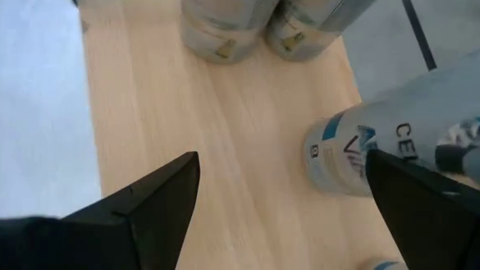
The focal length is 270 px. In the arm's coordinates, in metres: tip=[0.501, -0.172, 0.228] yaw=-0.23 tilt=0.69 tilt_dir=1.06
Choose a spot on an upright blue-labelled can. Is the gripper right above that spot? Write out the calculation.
Upright blue-labelled can: at (349, 152)
Where the gripper would land: (247, 180)
Offset right in the picture ≈ 0.041 m
Offset up in the picture ≈ 0.011 m
Picture right, in the arm's axes = (cos(yaw), sin(yaw)) = (cos(-0.23), sin(-0.23)) = (0.974, -0.228)
Picture up, in the arm's axes = (-sin(yaw), cos(yaw)) = (0.228, 0.974)
Move = offset right × picture right + offset up × picture up = 0.041 × (0.974, -0.228) + 0.011 × (0.228, 0.974) = (0.042, 0.001) m
Goal = tip + move = (0.501, -0.172) + (0.042, 0.001) = (0.543, -0.171) m
Distance to move = √(0.042² + 0.001²) = 0.042 m
Lined up (within 0.02 m)? 0.042 ≥ 0.02, so no
